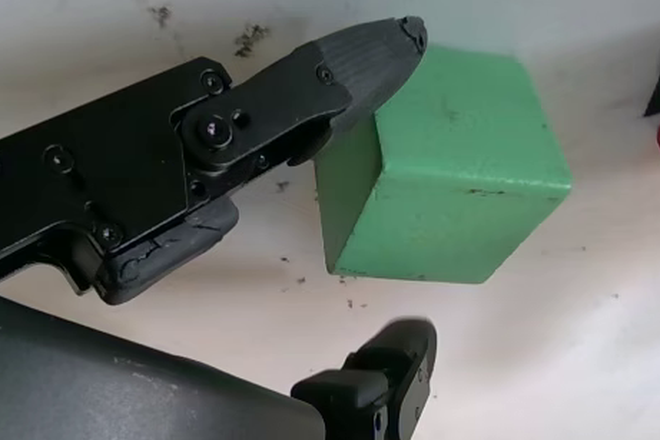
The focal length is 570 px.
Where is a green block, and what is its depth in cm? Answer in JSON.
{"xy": [433, 191], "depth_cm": 12.7}
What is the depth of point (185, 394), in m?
0.073
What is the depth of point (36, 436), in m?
0.058
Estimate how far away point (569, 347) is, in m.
0.339
